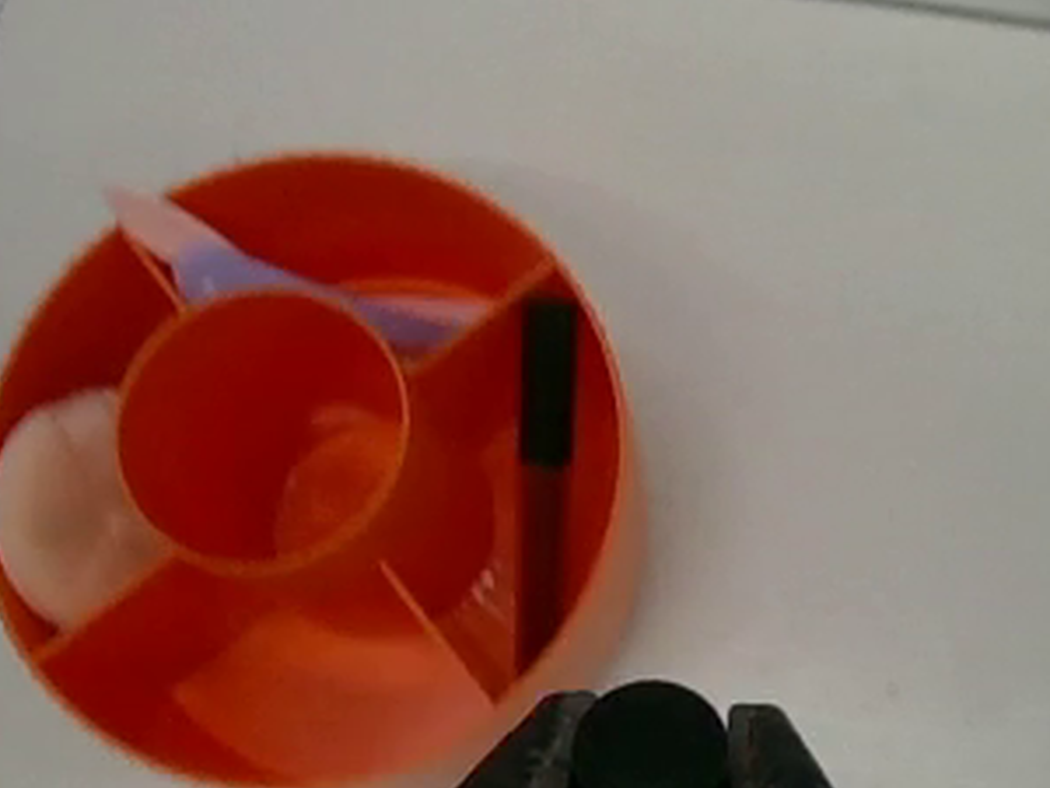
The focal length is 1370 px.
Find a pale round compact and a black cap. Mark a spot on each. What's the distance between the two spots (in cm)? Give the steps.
Pale round compact: at (71, 485), depth ≈ 31.1 cm
Black cap: at (652, 744), depth ≈ 12.1 cm
Difference in the image plane ≈ 14.6 cm
Depth difference = 31.1 - 12.1 = 19.0 cm
Total distance = sqrt(difference in the image plane^2 + depth difference^2) = sqrt(14.6^2 + 19.0^2) = 24.0 cm
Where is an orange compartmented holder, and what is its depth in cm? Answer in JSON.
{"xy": [85, 660], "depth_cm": 30.7}
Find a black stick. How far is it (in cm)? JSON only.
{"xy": [547, 429], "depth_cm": 32.1}
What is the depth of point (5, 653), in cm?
39.6
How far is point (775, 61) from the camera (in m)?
0.426
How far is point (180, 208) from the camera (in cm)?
32.5
